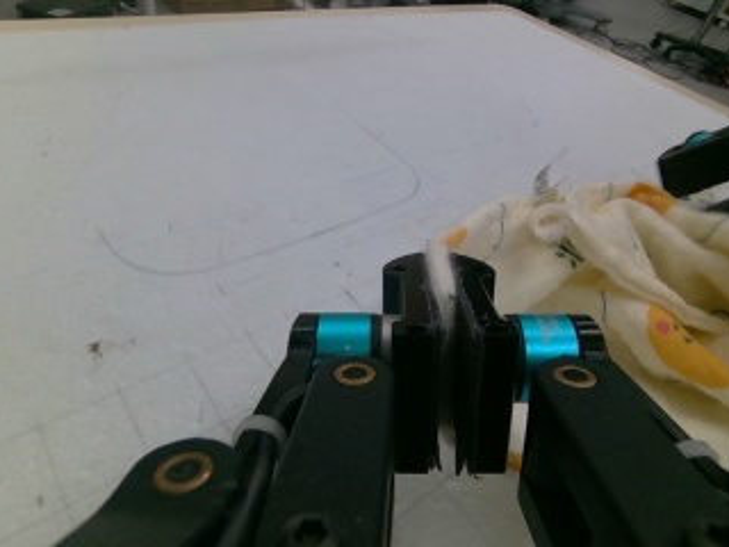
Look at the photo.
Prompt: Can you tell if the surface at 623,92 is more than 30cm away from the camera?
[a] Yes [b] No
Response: [a] Yes

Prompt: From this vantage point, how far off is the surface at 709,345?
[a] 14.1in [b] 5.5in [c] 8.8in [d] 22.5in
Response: [b] 5.5in

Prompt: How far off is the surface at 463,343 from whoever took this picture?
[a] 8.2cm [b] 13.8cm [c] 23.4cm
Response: [a] 8.2cm

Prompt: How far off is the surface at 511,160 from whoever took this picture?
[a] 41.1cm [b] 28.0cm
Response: [b] 28.0cm

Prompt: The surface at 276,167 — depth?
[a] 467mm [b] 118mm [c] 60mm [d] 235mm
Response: [d] 235mm

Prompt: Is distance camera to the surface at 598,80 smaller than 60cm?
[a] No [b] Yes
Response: [b] Yes

